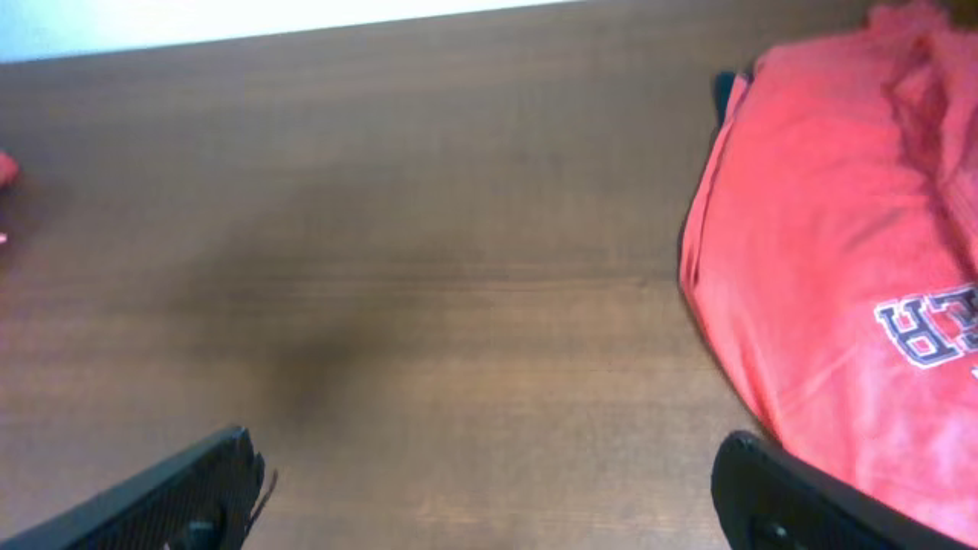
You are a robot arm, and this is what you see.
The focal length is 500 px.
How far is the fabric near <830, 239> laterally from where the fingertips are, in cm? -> right: 27.6 centimetres
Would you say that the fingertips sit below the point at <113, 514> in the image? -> no
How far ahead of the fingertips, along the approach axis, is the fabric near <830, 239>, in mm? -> around 302 millimetres
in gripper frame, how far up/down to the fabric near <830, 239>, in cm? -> down: 6.8 centimetres
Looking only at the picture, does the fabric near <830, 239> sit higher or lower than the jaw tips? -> higher
